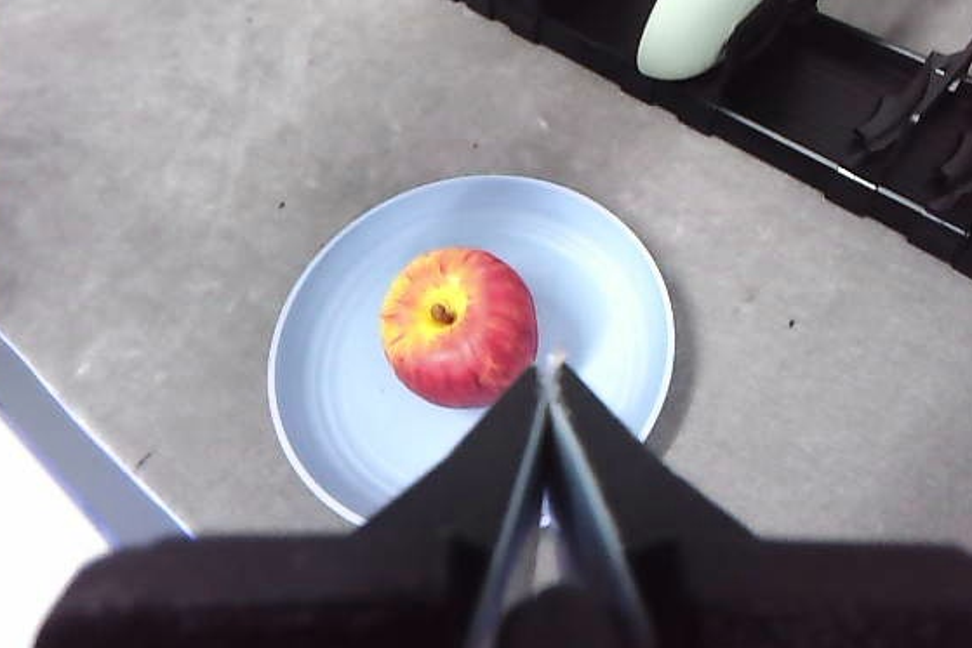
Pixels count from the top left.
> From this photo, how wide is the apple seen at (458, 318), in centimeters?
Best guess: 7.1 cm.
